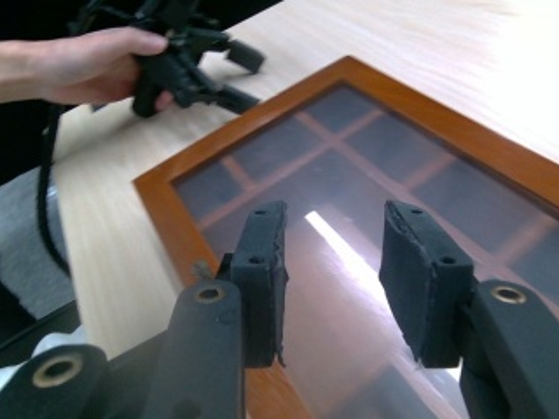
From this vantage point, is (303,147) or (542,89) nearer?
(303,147)

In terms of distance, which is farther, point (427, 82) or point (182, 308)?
point (427, 82)

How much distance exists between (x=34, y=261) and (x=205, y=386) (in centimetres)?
154.4

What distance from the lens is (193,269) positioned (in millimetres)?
210

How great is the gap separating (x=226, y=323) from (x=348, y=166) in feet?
0.65

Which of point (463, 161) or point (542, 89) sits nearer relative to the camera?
point (463, 161)

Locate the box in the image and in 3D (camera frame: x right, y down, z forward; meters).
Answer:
(489,149), at (0.123, -0.035, 0.215)

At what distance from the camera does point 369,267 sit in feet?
0.68

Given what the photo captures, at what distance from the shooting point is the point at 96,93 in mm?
394

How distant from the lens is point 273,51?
459mm

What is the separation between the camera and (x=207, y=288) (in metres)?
0.07

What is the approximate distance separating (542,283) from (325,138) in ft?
0.51

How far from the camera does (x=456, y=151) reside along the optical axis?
0.735 feet

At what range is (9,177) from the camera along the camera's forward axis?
1362 mm

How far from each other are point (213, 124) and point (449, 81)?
0.23 meters

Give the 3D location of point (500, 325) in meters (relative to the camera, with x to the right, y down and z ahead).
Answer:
(0.035, 0.019, 0.058)

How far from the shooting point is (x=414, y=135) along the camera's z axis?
245 millimetres

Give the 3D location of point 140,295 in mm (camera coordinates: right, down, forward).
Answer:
(-102, 64, 285)
